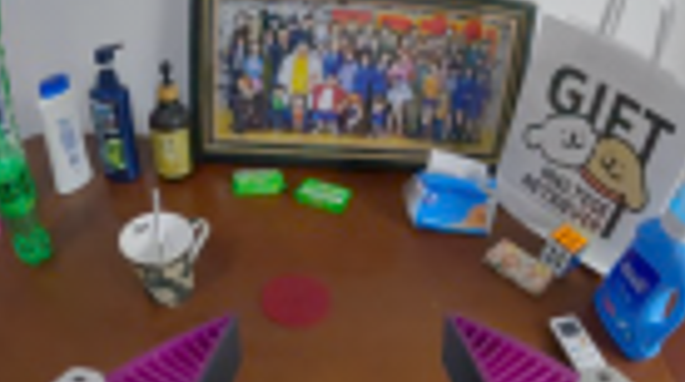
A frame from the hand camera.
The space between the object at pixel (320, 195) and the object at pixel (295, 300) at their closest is 146 millimeters.
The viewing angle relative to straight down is 54 deg.
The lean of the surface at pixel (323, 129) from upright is 10 deg.
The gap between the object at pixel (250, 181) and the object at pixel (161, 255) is 97 millimeters.
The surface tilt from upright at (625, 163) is 3 deg.
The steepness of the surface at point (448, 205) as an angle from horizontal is 71 deg.
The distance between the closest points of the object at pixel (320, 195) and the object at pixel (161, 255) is 163 millimeters.
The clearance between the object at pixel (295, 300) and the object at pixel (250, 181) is 185 millimeters.
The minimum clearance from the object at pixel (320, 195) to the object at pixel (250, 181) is 25 millimeters.
